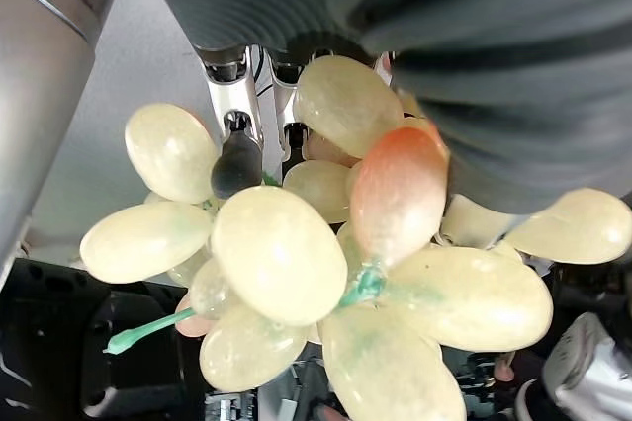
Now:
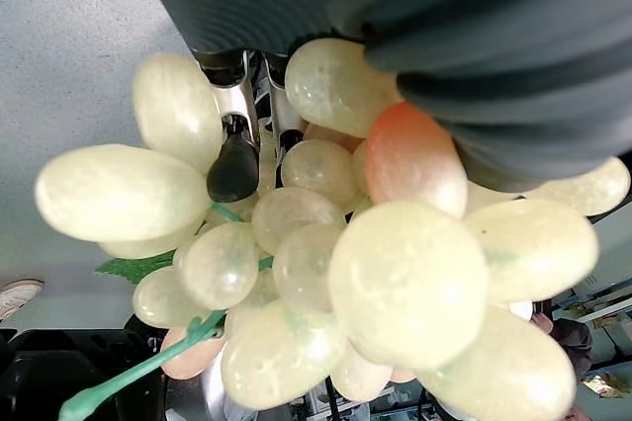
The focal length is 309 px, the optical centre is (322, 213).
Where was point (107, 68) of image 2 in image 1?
[189, 65]
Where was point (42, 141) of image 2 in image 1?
hidden
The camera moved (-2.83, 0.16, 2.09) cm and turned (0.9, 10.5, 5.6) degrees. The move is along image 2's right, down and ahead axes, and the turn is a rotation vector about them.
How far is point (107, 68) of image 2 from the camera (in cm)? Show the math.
Same point in image 1: (189, 65)
Lens distortion: small
Without the rotation = (189, 65) rotated by (-0.9, -10.5, -5.6) degrees = (101, 73)
Parallax in x = 101 - 107 = -6 px, too small to triangulate
Depth ≈ 70.0 cm
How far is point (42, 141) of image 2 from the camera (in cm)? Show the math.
Same point in image 1: hidden, so can't triangulate
Depth ≈ 78.3 cm
